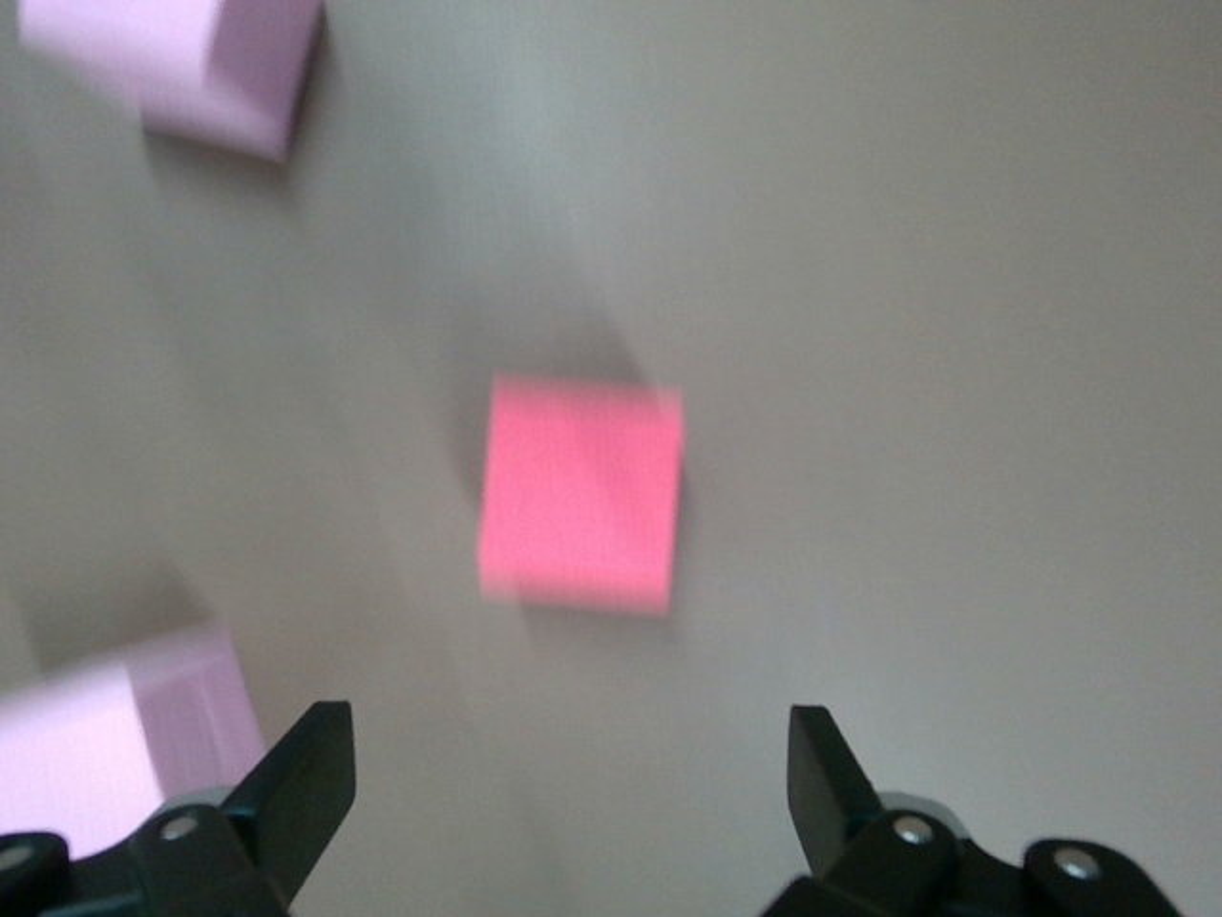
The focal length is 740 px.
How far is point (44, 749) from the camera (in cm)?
23.2
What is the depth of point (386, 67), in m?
0.290
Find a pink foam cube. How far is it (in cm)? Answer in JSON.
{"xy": [149, 725], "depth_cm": 23.8}
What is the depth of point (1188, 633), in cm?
29.6
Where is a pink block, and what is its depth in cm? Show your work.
Pixel: (583, 457)
Opposite edges: (486, 486), (676, 503)
Apparent span = sqrt((676 - 486)**2 + (503 - 486)**2) = 191 px
Physical span ~ 6.0 cm
Distance from the camera = focal length * physical span / apparent span = 740 * 6.0 / 191 = 23.2 cm
